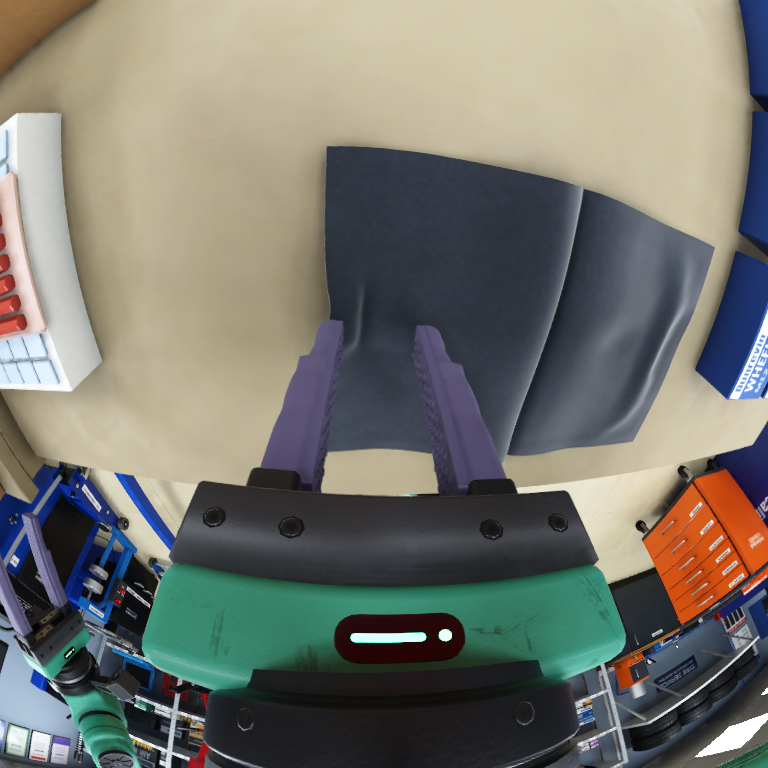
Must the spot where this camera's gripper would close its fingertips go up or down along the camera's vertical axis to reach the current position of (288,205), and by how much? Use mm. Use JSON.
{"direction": "up", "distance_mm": 70}

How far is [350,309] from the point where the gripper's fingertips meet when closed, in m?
0.025

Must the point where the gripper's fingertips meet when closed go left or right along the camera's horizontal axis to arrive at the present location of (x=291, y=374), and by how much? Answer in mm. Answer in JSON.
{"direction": "left", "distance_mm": 57}

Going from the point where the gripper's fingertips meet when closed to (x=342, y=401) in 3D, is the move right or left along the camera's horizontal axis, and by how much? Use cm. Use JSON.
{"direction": "left", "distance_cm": 2.5}

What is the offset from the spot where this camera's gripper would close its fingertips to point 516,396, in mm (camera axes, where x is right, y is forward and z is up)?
(89, 42, -31)

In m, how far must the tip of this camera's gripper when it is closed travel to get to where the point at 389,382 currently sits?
0.054

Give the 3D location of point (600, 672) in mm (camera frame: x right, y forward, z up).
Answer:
(2320, 2125, -3091)

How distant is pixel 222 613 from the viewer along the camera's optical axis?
39 millimetres

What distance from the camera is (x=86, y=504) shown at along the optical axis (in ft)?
4.030

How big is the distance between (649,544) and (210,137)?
105.77 inches

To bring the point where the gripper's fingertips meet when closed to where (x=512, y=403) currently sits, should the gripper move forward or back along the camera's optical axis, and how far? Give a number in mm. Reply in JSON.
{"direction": "forward", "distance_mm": 44}

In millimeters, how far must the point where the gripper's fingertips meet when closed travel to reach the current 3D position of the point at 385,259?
44

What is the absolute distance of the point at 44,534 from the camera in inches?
40.77

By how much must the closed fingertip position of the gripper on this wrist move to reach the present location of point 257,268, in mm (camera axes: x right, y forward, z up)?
(-68, 6, 42)

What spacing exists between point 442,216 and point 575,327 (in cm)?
10.8

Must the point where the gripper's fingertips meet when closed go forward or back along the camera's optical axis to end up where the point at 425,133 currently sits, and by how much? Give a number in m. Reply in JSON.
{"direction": "back", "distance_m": 0.031}

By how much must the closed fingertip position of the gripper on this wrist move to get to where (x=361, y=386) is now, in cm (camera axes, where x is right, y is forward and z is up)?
(-1.2, 5.1, -2.5)

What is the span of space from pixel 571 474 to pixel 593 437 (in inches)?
1.96

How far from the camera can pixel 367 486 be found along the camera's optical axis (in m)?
0.275

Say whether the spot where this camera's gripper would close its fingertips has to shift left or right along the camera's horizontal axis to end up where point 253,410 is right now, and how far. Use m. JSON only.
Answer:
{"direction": "left", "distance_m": 0.090}
